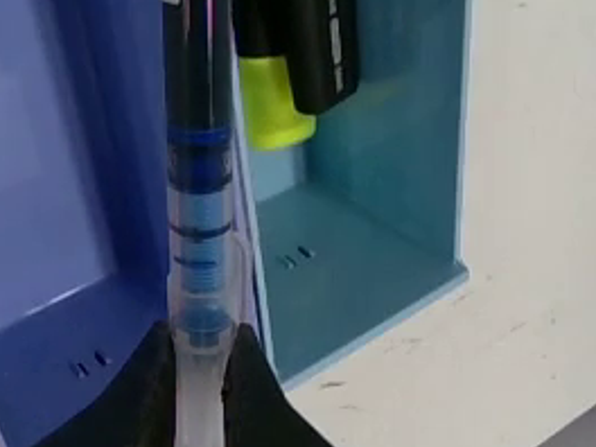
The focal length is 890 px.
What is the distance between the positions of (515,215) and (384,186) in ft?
0.494

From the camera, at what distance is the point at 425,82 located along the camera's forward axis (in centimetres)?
26.0

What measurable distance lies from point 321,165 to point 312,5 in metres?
0.077

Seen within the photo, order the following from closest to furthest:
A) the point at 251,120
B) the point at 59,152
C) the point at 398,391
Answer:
the point at 59,152 < the point at 251,120 < the point at 398,391

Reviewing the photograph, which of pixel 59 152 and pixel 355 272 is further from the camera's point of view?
pixel 355 272

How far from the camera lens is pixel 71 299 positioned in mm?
281

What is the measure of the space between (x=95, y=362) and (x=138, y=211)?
4.8 cm

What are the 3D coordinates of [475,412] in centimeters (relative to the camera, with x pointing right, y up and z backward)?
(9.7, -10.5, -49.5)

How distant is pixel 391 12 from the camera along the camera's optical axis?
0.847ft

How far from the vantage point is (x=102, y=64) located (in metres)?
0.242

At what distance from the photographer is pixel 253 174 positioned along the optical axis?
307mm

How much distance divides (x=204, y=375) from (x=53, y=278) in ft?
0.498

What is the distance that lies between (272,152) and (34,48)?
98 mm

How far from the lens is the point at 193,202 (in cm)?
12.8

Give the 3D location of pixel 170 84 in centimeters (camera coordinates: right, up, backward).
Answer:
(-1.8, 1.9, -12.2)

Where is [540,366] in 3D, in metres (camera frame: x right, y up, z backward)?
(0.139, -0.083, -0.517)

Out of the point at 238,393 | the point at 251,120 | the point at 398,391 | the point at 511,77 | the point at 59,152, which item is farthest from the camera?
the point at 398,391

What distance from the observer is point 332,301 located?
0.915 ft

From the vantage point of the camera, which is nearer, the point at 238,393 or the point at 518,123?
the point at 238,393

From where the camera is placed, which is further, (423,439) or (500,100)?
(423,439)

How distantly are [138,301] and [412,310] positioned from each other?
86mm

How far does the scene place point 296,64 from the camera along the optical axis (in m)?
0.262

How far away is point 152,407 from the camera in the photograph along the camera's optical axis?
0.340 ft
